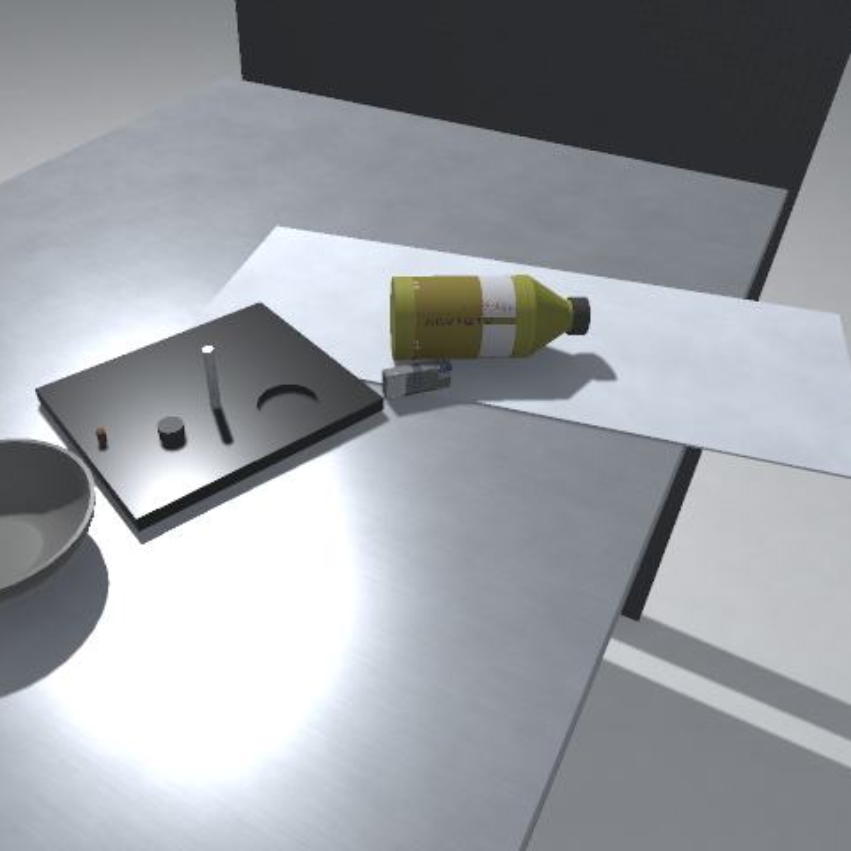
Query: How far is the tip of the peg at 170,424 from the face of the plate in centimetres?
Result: 1.0
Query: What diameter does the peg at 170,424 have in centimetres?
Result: 1.8
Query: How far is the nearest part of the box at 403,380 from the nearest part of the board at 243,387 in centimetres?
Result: 0.9
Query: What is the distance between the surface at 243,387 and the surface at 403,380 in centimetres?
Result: 12.1
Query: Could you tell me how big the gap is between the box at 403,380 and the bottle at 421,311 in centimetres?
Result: 0.7
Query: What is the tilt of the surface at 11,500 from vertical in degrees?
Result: 56
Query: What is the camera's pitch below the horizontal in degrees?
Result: 40
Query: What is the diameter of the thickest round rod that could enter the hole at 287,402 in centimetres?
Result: 4.5
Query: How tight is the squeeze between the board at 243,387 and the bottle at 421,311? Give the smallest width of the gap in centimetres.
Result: 3.5
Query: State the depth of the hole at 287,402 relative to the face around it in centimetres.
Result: 0.6
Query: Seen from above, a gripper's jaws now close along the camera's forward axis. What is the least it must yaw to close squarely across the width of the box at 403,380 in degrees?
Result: 21
